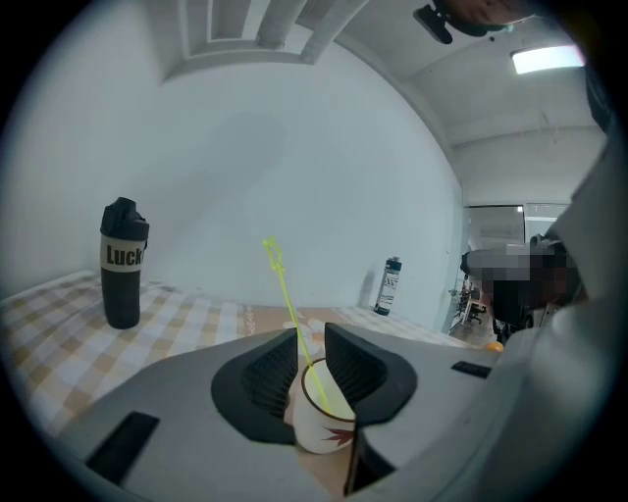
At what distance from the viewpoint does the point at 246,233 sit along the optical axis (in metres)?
0.425

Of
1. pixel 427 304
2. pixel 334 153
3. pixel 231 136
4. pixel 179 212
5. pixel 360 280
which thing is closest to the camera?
pixel 179 212

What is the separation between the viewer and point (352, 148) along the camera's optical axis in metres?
0.583

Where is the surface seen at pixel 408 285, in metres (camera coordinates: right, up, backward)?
(0.629, -0.241, -0.874)

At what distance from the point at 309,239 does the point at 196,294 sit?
40.7cm

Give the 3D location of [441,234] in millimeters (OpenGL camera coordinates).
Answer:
(1176, 139, -1123)

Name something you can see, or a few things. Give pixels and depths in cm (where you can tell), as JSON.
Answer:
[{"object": "cup", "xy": [324, 417]}, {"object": "thin yellow-green star stick", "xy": [286, 294], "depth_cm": 47.9}]

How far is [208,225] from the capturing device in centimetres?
37.3

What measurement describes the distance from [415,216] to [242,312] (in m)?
1.070

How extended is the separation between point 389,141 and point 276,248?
88.2 centimetres

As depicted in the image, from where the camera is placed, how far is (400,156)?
75.9 cm

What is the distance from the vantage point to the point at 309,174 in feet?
1.646

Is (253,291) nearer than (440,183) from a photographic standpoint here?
Yes

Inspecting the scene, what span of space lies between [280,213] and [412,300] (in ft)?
3.479

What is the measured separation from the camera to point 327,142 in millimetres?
523

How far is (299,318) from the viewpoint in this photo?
1.401 feet

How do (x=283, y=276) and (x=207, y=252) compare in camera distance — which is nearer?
(x=207, y=252)

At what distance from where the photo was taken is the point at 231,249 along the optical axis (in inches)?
16.06
